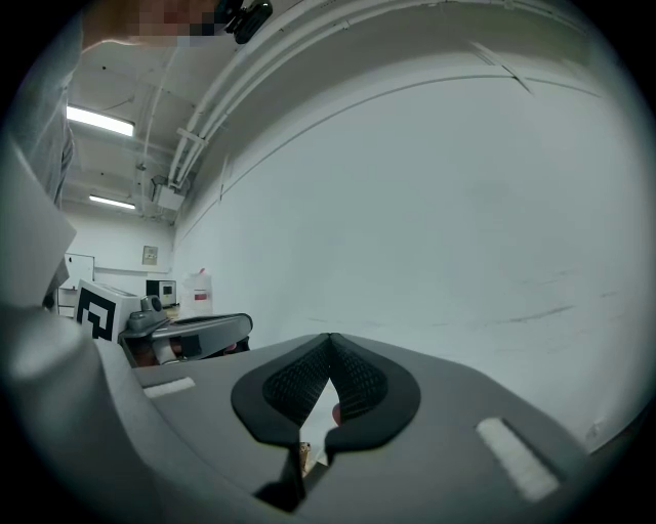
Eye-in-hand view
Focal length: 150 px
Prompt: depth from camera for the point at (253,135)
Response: ~1.256 m

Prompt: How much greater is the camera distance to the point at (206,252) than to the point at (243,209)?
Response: ~0.379 m

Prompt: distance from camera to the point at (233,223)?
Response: ~1.117 m

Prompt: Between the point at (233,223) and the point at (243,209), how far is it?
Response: ~0.172 m

